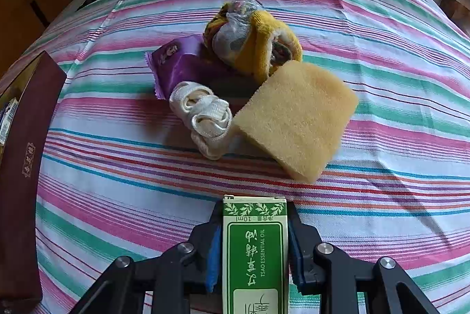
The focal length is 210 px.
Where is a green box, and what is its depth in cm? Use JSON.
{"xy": [256, 299], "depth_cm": 7.7}
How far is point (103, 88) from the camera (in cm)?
16.4
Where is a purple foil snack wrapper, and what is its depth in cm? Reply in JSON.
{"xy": [183, 60], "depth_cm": 13.1}
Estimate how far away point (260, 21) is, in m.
0.111
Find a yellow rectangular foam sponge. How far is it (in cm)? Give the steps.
Pixel: (298, 116)
Endpoints: (263, 82), (338, 147)
Apparent size = sqrt((338 - 263)^2 + (147 - 82)^2) = 99 px
Physical size: about 5.5 cm
Depth = focal length * physical size / apparent size = 210 * 5.5 / 99 = 11.7 cm
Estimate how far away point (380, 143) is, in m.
0.136
